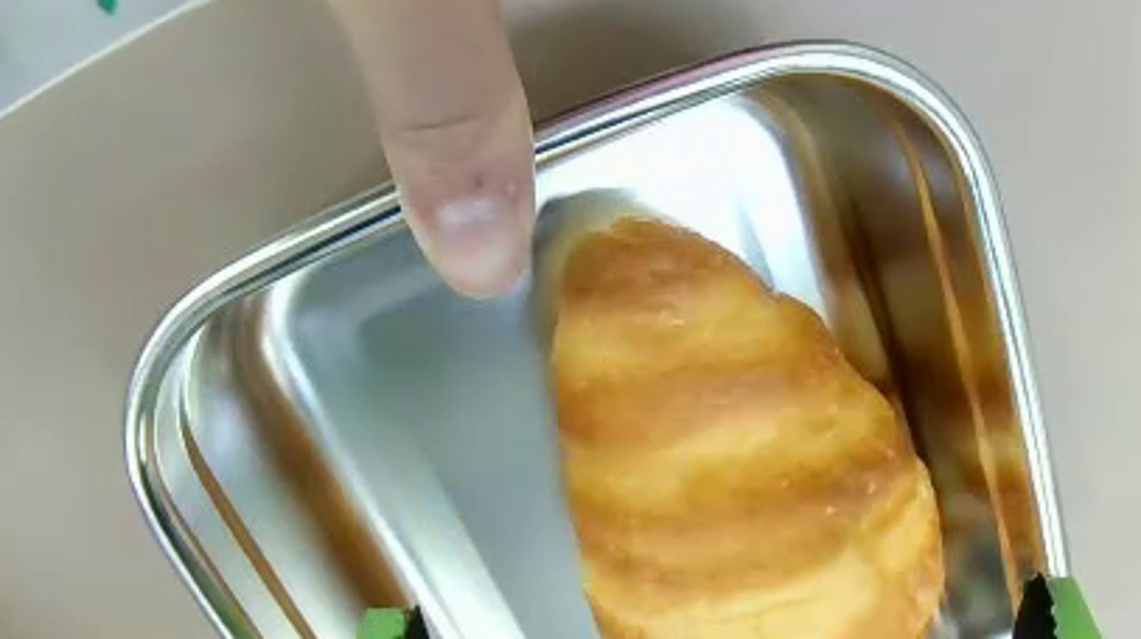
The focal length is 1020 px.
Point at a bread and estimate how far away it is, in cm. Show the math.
Location: (749, 497)
Edge pixels: (582, 546), (930, 484)
Apparent size = √((930 − 582)² + (546 − 484)²) = 353 px
Physical size ≈ 6.2 cm
Distance = focal length × physical size ÷ apparent size = 1020 × 6.2 ÷ 353 = 17.9 cm
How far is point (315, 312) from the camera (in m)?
0.17
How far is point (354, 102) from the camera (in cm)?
16.8
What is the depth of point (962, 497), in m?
0.20
